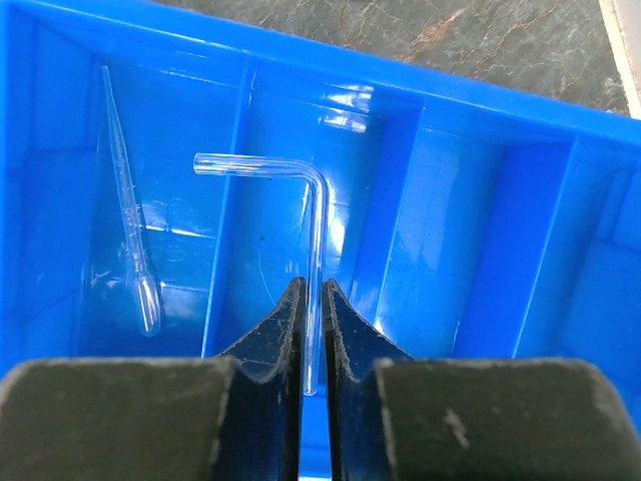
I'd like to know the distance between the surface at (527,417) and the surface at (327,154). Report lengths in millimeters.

216

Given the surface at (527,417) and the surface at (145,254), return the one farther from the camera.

surface at (145,254)

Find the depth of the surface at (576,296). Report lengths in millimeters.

273

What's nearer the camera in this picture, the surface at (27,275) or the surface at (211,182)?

surface at (27,275)

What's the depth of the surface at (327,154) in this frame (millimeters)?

236

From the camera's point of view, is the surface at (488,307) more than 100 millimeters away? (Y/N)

Y

